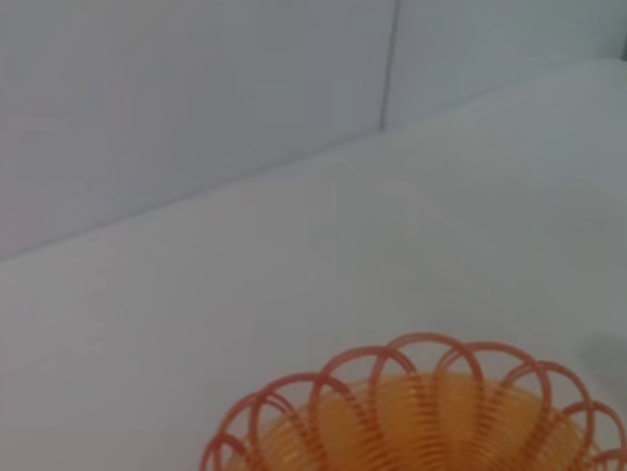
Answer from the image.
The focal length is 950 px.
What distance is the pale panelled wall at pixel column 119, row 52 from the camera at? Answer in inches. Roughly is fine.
about 21 inches

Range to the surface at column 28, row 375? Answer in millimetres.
about 448 millimetres

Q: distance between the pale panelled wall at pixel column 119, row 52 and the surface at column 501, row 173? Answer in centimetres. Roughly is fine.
about 30 centimetres

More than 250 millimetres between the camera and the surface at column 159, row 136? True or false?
true

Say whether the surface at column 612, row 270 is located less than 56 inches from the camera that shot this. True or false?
true

